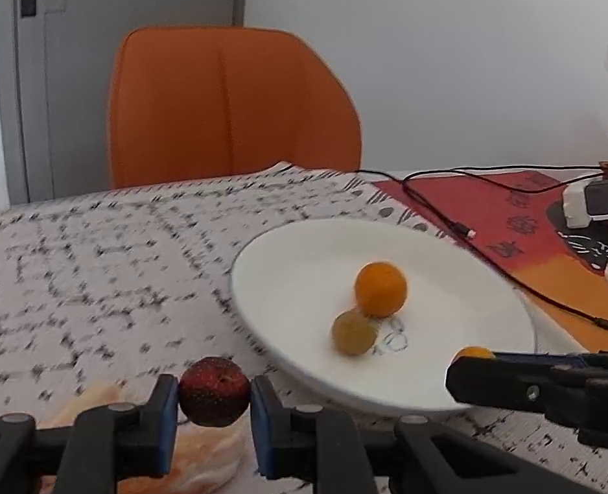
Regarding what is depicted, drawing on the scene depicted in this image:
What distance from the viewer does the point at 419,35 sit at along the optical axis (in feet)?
3.445

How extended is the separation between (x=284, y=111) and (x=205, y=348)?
25.23 inches

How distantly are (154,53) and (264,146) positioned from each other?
0.855ft

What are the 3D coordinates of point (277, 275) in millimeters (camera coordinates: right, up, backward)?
(-18, -20, -332)

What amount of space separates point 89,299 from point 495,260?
0.384 m

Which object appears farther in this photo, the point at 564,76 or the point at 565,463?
the point at 564,76

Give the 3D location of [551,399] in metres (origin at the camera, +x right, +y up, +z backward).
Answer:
(0.083, -0.047, -0.137)

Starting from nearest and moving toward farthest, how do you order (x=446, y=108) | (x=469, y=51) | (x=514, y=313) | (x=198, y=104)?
(x=514, y=313), (x=198, y=104), (x=469, y=51), (x=446, y=108)

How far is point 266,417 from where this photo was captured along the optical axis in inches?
4.27

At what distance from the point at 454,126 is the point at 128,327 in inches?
36.80

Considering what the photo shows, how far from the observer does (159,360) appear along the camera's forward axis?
26.7 centimetres

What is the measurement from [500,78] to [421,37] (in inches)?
9.43

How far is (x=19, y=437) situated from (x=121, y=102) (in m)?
0.624

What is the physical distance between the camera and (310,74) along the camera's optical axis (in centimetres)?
84.9

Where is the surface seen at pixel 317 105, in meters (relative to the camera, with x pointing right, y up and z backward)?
(0.029, 0.256, -0.852)

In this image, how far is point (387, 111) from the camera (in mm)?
1197

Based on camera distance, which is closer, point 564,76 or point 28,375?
point 28,375

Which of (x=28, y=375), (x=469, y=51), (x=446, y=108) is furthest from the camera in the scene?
(x=446, y=108)

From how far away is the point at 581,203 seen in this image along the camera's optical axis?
23.04 inches

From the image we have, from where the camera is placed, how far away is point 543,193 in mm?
714

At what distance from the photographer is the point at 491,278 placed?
34.7 cm

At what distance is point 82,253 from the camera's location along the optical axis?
0.351m

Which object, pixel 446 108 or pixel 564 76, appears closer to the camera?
pixel 564 76
